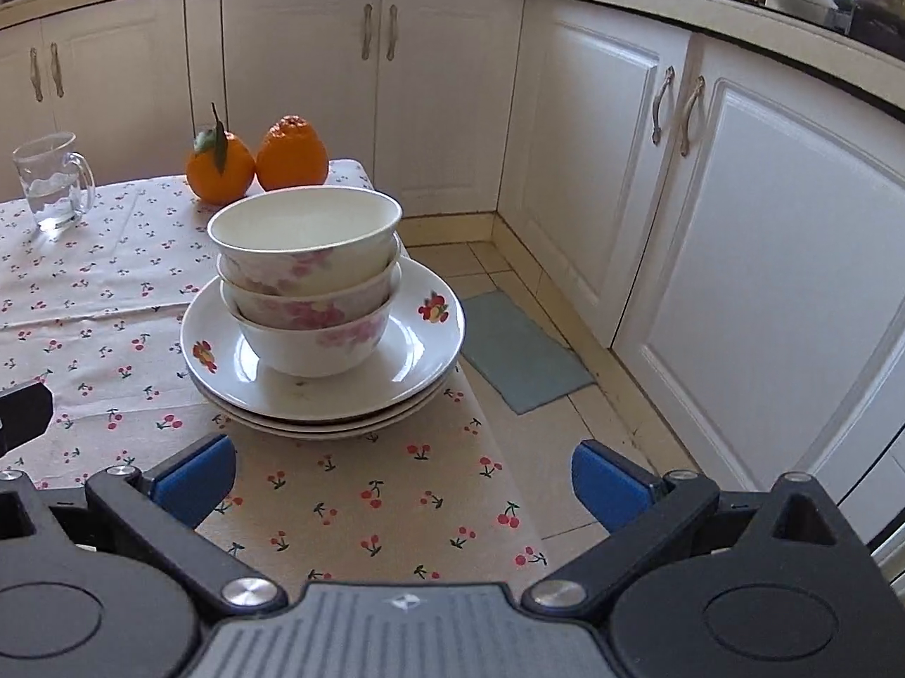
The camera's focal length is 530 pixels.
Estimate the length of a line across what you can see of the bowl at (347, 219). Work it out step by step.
Actual size ≈ 9.0 cm
Opposite edges: (220, 250), (394, 231)
Apparent size = sqrt((394 - 220)^2 + (250 - 231)^2) = 175 px
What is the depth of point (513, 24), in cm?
118.2
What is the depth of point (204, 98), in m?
1.122
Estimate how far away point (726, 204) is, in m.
0.690
